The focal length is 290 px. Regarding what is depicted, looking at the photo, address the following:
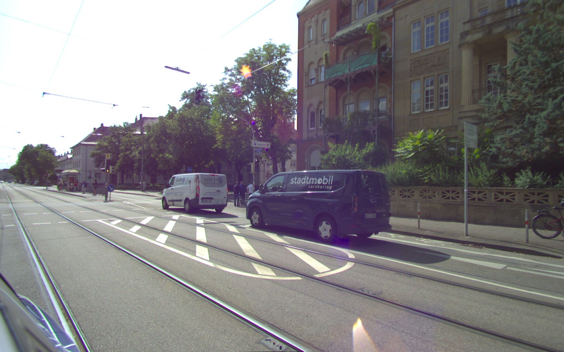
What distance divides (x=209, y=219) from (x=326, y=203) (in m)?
6.48

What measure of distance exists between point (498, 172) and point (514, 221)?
7.45ft

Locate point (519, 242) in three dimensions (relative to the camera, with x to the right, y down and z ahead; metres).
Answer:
(6.84, 1.86, 8.29)

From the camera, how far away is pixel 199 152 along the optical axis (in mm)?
34132

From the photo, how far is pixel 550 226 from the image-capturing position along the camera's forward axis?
8650 millimetres

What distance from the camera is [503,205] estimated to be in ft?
36.5

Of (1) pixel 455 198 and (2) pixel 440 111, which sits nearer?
(1) pixel 455 198

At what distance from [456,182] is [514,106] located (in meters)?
3.47

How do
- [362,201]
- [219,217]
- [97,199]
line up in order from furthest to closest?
[97,199] → [219,217] → [362,201]

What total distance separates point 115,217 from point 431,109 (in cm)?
1915

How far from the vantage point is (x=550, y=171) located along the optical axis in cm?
1209

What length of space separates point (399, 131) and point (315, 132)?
7.43 m

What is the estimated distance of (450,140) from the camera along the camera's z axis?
15.8 meters

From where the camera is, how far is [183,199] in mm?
14818

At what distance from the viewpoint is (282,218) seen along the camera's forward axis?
29.6 ft

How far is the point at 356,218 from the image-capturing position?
704 centimetres

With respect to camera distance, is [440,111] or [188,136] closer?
[440,111]

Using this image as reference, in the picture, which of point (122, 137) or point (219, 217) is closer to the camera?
point (219, 217)

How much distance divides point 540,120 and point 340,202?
8.24 metres

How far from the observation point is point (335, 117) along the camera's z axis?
78.5 ft

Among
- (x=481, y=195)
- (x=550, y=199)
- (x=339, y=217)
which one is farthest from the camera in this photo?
(x=481, y=195)

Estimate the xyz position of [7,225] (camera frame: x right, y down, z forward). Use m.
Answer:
(-9.15, 1.67, 9.91)

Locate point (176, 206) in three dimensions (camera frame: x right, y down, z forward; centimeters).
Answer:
(-527, 161, 1532)
